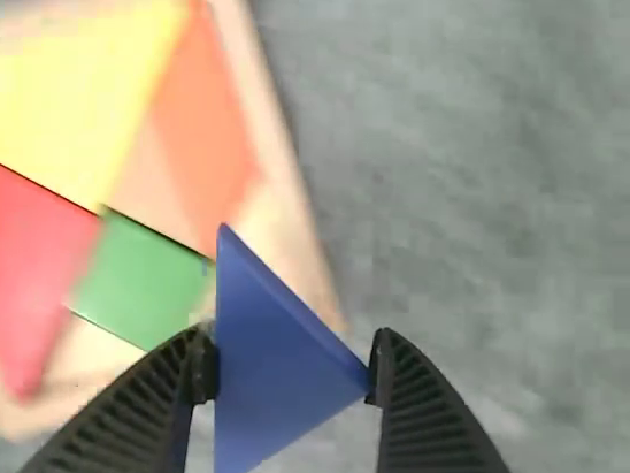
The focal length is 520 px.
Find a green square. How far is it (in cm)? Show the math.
Position in the image: (141, 287)
Edge pixels: (92, 261), (192, 313)
Size in the image = √((192 − 92)² + (313 − 261)²) = 113 px
Actual size ≈ 3.5 cm
Distance from the camera = focal length × actual size ÷ size in the image = 520 × 3.5 ÷ 113 = 16.1 cm
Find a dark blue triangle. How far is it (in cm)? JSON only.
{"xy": [268, 356], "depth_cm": 12.1}
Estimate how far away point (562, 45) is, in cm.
16.3
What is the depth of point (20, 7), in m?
0.160
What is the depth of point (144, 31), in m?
0.153
